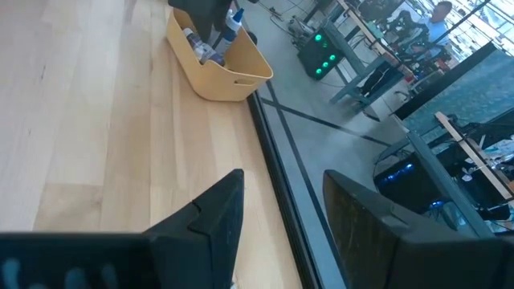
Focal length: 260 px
Q1. Looking at this frame, how far are the fingertips from the bottle seen at (229, 34)?
A1. About 42.5 centimetres

